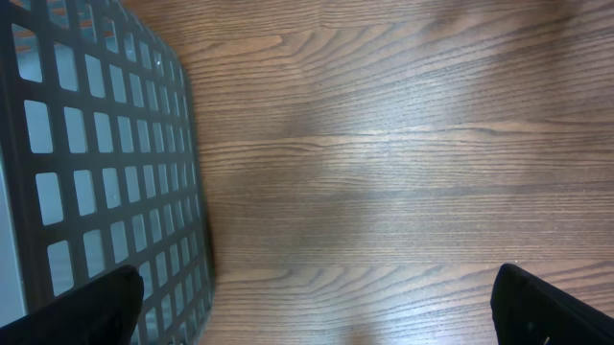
the spot at column 354, row 107 depth from viewpoint (m): 0.361
the spot at column 278, row 185 depth (m): 0.378
depth to the spot at column 246, row 57 (m): 0.371
camera range to the spot at column 60, row 320 (m): 0.062
Distance (the spot at column 60, row 320, the spot at column 246, row 57) (m): 0.353
